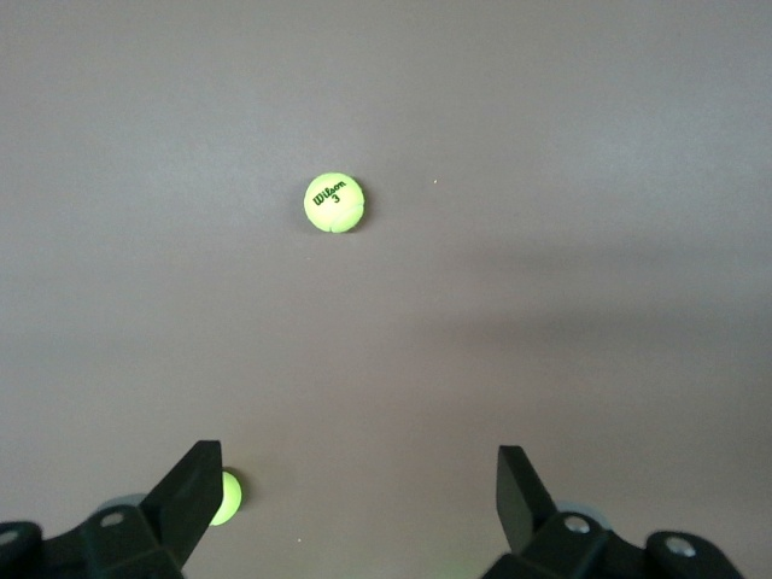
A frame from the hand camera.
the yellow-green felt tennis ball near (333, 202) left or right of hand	Left.
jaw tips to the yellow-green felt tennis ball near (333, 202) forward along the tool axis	36.3 cm.
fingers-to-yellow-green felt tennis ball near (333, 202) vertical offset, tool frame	Up by 13.3 cm.
